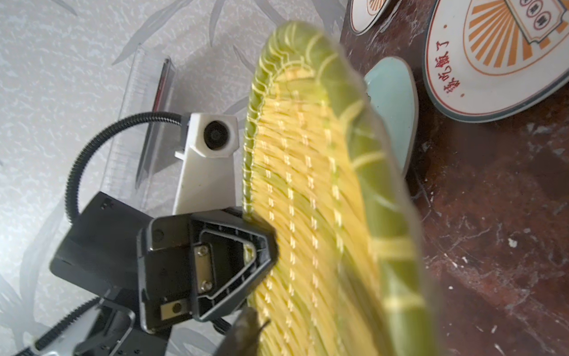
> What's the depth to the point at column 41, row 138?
about 64.6 centimetres
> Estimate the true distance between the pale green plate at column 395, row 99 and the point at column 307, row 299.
about 27.5 centimetres
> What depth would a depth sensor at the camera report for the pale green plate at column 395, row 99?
about 33.9 centimetres
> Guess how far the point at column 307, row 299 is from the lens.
about 13.0 centimetres
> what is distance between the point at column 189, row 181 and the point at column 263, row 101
about 11.1 centimetres
